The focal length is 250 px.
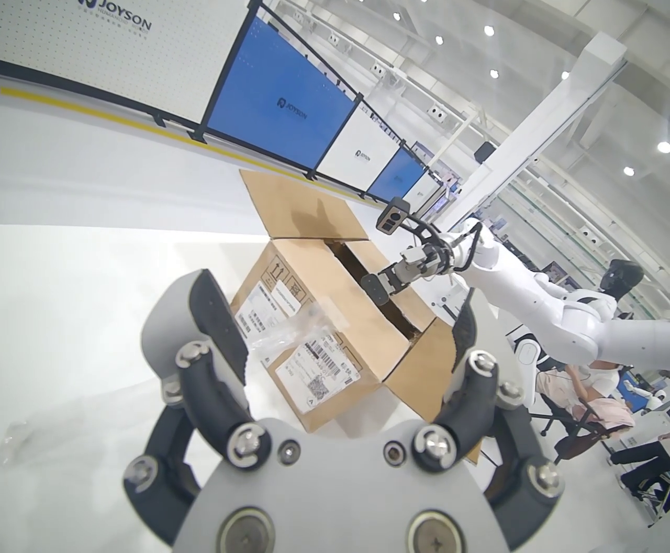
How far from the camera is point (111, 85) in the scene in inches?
60.68

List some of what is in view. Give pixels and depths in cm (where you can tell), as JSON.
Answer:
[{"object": "small clear bag", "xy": [16, 433]}, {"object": "box", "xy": [315, 313], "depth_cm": 30.1}, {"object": "clear plastic sleeve", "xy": [293, 324]}]

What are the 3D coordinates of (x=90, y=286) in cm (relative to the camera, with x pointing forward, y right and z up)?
(30.6, -32.5, -1.4)

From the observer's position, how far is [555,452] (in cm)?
215.0

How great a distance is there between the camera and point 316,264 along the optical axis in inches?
14.37

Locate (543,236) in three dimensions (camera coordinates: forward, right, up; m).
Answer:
(5.811, 4.823, 0.935)

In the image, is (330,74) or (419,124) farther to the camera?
(419,124)

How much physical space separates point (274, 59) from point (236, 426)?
8.752ft

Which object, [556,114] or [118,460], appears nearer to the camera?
[118,460]

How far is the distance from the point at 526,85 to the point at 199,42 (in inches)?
247.36

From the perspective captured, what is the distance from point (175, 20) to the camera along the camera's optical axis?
4.799ft

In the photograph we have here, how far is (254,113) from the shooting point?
2.218 meters

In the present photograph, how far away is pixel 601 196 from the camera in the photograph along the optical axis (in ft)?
16.088

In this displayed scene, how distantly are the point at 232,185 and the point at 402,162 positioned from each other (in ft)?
9.763

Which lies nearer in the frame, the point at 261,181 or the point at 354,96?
the point at 261,181

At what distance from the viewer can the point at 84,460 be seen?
0.208 meters

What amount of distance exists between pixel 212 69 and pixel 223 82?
115mm

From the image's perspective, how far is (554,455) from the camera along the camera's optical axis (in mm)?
2139
